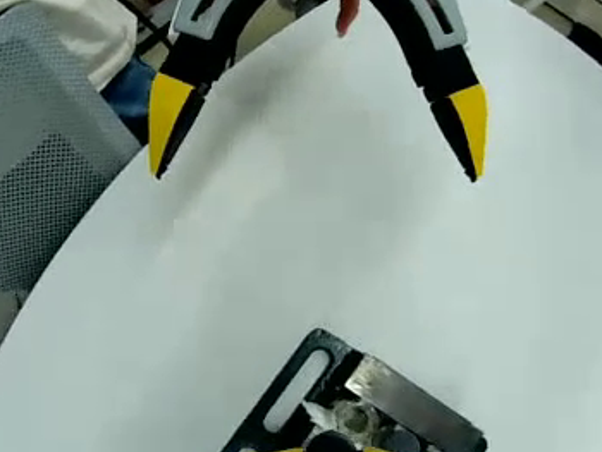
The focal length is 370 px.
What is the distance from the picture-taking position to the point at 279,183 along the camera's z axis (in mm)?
250

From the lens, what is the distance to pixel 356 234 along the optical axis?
0.236 meters

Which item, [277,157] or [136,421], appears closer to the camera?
[136,421]

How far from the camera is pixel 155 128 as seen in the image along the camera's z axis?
0.158m

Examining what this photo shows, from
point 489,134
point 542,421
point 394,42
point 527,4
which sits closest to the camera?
point 542,421

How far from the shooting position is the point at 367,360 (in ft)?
0.543

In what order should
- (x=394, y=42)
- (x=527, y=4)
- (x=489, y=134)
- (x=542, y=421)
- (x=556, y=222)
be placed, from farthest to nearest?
(x=527, y=4), (x=394, y=42), (x=489, y=134), (x=556, y=222), (x=542, y=421)

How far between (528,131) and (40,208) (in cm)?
42.1

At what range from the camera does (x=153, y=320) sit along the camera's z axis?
214 mm

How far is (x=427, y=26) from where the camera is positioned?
149 mm

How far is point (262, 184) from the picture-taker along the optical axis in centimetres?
25.0

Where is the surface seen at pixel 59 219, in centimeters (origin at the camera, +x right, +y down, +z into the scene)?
(-19.9, -1.3, 25.3)

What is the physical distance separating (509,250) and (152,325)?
0.829 feet

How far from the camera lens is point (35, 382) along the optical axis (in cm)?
19.4

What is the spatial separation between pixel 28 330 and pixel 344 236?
9.66 inches

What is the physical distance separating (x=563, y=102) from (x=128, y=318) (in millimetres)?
447

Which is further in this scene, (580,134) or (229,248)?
(580,134)

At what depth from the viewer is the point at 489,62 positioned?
0.312 m

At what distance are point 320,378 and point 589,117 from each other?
15.19 inches

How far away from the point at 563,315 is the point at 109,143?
37.0cm

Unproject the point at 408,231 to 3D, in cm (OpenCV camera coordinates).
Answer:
(7.2, 0.3, 23.8)

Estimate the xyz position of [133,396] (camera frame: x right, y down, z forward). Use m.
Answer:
(-0.109, 0.104, 0.195)

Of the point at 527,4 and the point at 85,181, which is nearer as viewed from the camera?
the point at 85,181
